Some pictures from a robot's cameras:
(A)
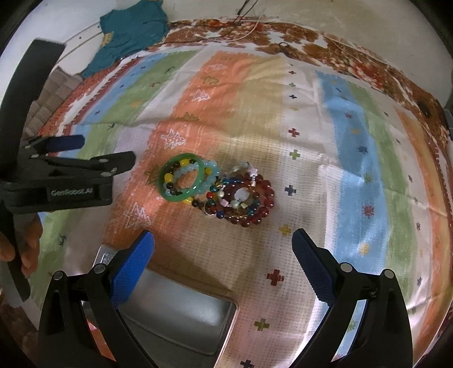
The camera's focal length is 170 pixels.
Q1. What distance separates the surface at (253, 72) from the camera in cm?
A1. 37.1

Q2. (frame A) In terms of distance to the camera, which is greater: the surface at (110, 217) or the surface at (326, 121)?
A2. surface at (326, 121)

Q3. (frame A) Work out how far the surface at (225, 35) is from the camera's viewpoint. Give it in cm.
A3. 51.3

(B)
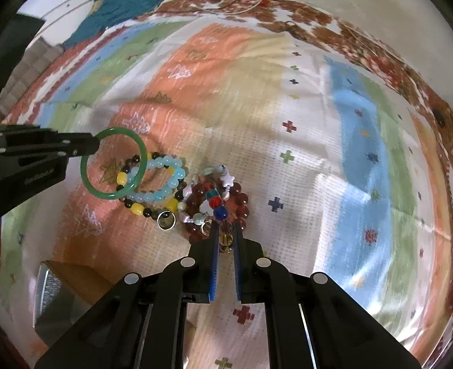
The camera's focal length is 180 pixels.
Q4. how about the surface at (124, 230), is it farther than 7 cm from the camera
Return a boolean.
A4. true

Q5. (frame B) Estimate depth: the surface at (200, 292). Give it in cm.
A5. 6.2

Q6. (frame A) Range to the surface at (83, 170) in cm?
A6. 8.2

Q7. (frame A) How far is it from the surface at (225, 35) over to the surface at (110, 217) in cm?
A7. 74.0

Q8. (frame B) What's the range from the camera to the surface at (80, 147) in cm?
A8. 12.0

